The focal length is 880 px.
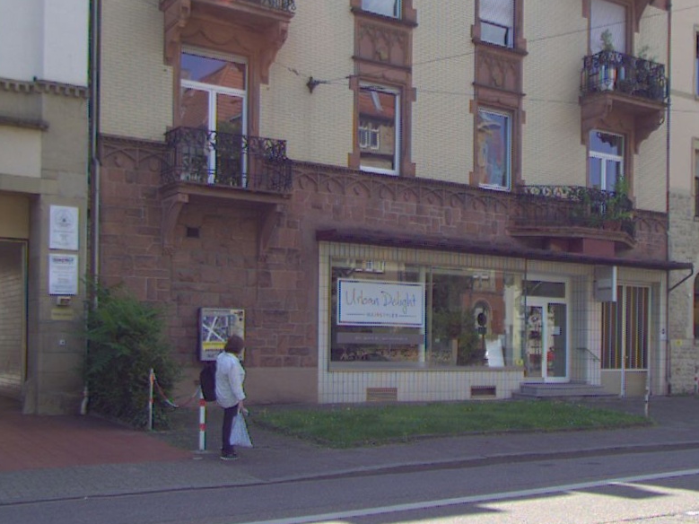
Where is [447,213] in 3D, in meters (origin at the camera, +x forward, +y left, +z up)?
(21.38, -2.37, 1.11)

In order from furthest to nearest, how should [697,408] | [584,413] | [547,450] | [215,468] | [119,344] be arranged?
[697,408] → [584,413] → [119,344] → [547,450] → [215,468]

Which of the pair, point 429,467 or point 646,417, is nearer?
point 429,467

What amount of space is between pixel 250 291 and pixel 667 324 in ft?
43.7

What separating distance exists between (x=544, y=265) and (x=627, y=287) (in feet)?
11.5

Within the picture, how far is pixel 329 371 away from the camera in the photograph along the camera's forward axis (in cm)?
1940

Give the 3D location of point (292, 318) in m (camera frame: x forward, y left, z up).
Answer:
(19.04, 1.21, -1.18)

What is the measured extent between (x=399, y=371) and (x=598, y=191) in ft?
23.7

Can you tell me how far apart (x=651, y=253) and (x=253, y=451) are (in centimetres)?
1706

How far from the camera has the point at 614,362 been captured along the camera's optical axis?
24.6 metres

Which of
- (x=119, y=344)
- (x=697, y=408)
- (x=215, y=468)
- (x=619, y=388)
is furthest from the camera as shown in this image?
(x=619, y=388)

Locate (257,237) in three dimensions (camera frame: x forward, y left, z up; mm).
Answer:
(18632, 1921, 472)

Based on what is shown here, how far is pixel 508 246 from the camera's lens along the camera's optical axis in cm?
2116

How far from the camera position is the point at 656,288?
25.2m

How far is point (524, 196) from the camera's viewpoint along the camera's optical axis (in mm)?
22661

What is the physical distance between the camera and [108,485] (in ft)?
30.5

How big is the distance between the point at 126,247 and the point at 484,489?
10.4 m

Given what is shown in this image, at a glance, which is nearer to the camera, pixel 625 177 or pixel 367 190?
pixel 367 190

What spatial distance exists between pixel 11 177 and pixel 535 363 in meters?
13.7

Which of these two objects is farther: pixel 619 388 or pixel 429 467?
pixel 619 388

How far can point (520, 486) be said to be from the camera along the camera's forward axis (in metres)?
9.27

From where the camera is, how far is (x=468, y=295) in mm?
27994

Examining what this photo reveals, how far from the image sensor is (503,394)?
18862mm
